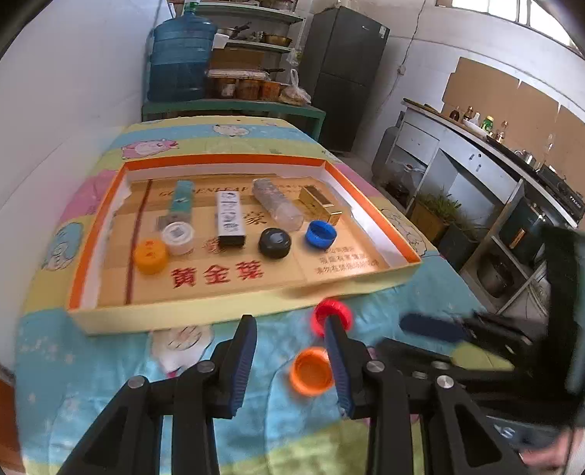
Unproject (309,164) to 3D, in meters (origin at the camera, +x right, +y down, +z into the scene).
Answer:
(0.027, -0.113, 0.355)

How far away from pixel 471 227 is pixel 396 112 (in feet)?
4.326

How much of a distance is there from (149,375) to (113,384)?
0.028 metres

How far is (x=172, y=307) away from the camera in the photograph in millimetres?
124

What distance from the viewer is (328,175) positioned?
0.354m

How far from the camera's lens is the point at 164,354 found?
4.85 inches

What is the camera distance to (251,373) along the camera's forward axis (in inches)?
5.13

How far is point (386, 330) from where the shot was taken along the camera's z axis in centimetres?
17.8

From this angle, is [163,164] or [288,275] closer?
[288,275]

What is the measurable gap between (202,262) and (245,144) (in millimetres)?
330

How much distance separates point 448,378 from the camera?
0.059 metres

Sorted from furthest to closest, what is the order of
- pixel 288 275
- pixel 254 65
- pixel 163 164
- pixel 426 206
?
pixel 426 206
pixel 254 65
pixel 163 164
pixel 288 275

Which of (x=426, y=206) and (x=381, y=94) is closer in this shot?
(x=426, y=206)

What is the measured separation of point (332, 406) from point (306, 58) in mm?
2300

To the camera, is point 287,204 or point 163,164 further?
point 163,164

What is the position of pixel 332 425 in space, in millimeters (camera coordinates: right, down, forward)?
(25, 115, 112)

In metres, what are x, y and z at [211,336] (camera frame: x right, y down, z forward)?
(-0.054, 0.065, 0.142)

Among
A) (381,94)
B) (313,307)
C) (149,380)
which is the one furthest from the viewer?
(381,94)

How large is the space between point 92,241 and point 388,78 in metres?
2.487

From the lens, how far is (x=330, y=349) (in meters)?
0.097

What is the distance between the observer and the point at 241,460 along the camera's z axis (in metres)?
0.085

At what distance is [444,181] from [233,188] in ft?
4.745

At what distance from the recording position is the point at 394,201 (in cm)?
144.8
